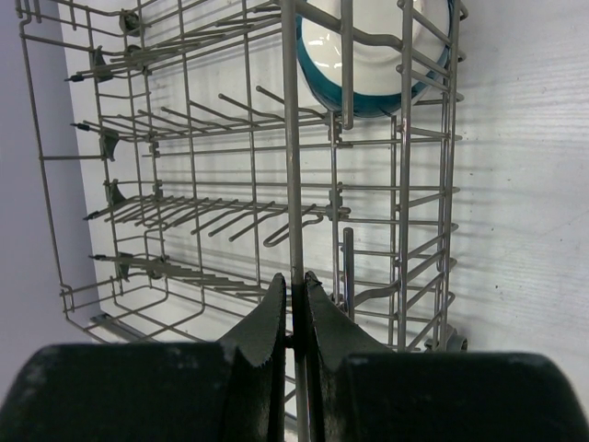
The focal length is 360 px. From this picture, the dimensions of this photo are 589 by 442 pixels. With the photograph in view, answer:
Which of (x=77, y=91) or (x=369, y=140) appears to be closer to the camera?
(x=369, y=140)

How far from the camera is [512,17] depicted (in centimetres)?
24.6

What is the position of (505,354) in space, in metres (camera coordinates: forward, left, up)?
(0.034, -0.019, -0.012)

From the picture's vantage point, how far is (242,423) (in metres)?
0.042

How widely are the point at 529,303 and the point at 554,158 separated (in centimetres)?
11.0

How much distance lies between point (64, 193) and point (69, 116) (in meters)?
0.159

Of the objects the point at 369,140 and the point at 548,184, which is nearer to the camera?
the point at 548,184

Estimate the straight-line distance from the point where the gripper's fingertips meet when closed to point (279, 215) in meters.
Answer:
0.264

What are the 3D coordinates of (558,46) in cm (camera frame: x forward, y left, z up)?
(23.5, -16.9, 11.9)

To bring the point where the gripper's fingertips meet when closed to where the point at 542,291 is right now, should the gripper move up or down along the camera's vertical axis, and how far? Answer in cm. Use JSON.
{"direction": "down", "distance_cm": 3.1}

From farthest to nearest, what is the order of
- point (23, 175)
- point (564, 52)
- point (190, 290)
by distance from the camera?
point (23, 175), point (190, 290), point (564, 52)

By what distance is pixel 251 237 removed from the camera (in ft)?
1.475

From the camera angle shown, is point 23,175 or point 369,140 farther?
point 23,175

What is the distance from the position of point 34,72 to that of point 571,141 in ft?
2.802

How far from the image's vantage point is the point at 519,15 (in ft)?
0.799

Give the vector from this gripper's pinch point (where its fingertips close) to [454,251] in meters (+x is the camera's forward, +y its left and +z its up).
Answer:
(0.155, -0.130, -0.003)

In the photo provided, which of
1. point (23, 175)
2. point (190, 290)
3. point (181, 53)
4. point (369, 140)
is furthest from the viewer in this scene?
point (23, 175)

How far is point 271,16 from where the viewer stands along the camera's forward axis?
35.1 cm

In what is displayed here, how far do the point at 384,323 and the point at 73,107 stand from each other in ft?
2.279

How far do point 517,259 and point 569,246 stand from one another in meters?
0.034

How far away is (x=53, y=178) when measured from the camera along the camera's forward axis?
0.729m

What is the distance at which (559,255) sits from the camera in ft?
0.863

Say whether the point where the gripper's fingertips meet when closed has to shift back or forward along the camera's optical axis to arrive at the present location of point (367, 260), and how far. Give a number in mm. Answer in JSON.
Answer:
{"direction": "forward", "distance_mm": 202}

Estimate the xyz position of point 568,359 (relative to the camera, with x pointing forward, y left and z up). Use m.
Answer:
(0.268, -0.200, -0.100)

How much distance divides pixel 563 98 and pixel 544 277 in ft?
0.419

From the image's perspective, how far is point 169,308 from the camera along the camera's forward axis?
0.599 metres

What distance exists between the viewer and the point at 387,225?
33.2cm
